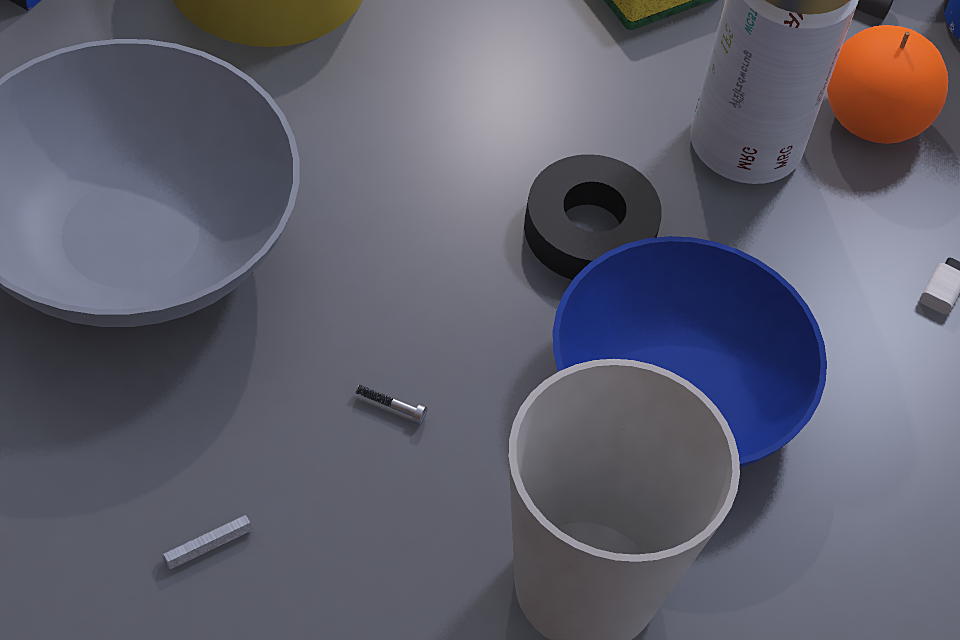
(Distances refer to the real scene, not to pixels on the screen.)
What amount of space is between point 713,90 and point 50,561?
394 mm

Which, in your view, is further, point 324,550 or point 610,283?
point 610,283

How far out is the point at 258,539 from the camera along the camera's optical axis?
0.80 metres

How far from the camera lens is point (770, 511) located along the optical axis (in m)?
0.83

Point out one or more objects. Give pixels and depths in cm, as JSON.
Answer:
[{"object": "plug", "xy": [942, 287], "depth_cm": 90.2}, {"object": "bolt", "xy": [394, 403], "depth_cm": 84.0}]

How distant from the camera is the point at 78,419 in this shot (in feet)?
2.72

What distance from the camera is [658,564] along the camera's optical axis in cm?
69.1

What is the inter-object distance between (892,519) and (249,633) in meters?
0.30

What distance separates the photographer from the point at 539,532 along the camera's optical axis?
0.70 m

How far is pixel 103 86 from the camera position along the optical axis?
2.956 ft

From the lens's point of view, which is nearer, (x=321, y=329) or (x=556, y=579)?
(x=556, y=579)

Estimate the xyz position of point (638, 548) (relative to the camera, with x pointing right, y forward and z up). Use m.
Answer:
(0.071, 0.811, -0.103)

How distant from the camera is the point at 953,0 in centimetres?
100.2

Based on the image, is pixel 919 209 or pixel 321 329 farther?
pixel 919 209

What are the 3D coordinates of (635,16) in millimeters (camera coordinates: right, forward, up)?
(85, 988, 166)

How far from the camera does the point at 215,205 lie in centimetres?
89.8

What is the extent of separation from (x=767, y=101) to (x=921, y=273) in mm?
124

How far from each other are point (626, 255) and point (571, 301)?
39 mm
